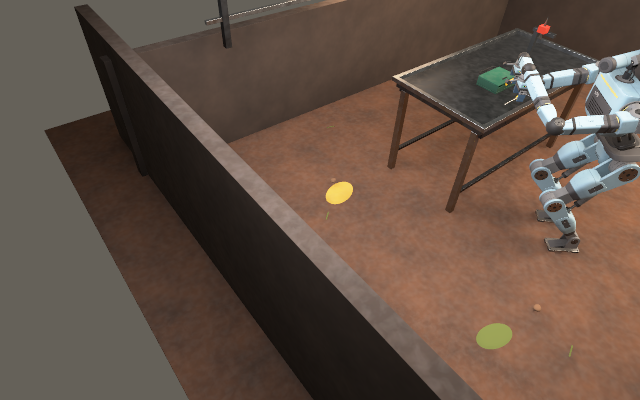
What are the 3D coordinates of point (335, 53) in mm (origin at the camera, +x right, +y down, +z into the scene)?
(154, -1457, 4271)

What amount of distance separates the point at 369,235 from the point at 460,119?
107.1cm

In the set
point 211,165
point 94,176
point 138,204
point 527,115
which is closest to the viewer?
point 211,165

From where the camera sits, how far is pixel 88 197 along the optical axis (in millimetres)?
3498

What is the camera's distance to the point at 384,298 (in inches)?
114.06

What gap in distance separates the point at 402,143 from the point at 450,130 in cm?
82.4

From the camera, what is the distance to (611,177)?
2707mm

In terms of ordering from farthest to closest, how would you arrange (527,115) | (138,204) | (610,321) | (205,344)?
(527,115), (138,204), (610,321), (205,344)

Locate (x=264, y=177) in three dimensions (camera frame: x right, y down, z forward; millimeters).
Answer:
(-484, -196, 3744)

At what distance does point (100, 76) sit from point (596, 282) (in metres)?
4.173

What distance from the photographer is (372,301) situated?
148.4cm

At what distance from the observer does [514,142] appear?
4.237 m

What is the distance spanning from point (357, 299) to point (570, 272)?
7.677ft

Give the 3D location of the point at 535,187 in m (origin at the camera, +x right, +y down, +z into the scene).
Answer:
(1.889, -0.110, 3.763)

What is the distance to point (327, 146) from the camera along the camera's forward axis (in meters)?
4.093

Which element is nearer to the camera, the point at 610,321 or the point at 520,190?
the point at 610,321

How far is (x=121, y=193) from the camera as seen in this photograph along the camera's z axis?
3.544 meters

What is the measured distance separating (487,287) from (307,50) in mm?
2602

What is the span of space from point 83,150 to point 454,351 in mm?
3542

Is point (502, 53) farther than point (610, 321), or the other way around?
point (502, 53)

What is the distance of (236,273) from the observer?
2.627m

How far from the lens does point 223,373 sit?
2.496 m
